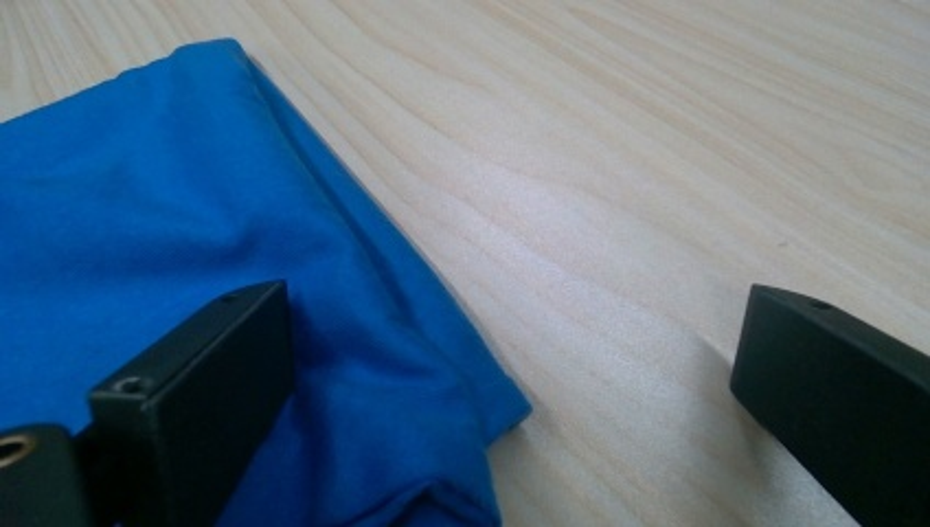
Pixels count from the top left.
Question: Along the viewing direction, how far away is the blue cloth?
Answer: 12.3 cm.

